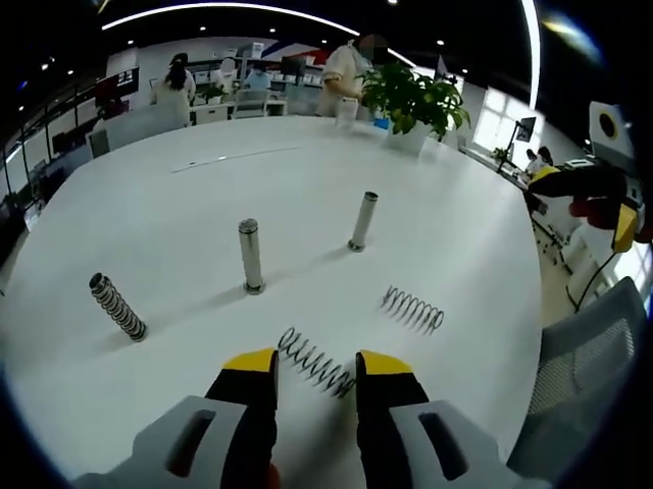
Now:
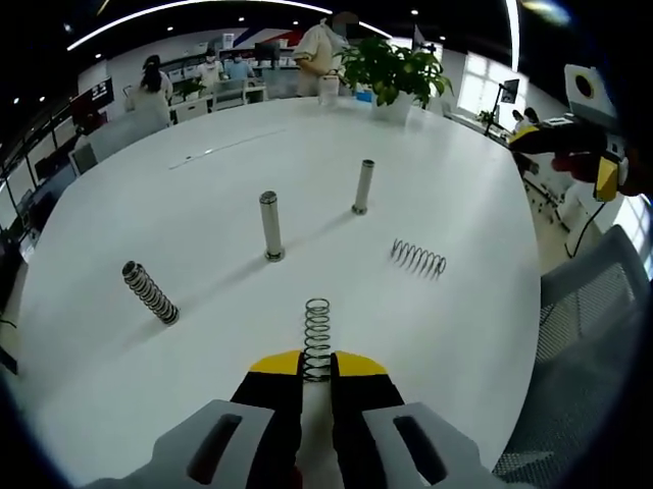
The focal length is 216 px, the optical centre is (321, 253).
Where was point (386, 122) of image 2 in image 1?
[399, 151]
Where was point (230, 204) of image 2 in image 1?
[221, 221]
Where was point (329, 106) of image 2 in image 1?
[344, 129]
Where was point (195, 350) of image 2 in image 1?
[158, 373]
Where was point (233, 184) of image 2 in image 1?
[229, 200]
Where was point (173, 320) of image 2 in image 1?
[141, 337]
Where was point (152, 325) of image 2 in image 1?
[119, 338]
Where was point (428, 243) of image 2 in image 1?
[423, 290]
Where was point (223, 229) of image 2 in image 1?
[208, 248]
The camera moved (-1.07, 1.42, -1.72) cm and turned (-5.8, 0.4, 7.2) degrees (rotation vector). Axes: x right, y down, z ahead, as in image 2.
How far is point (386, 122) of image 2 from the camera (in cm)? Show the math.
Same point in image 1: (399, 151)
Lens distortion: too large to triangulate
Depth by eye ≈ 61.0 cm
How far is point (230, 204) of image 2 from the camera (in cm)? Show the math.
Same point in image 1: (221, 221)
Lens distortion: too large to triangulate
Depth by eye ≈ 22.6 cm
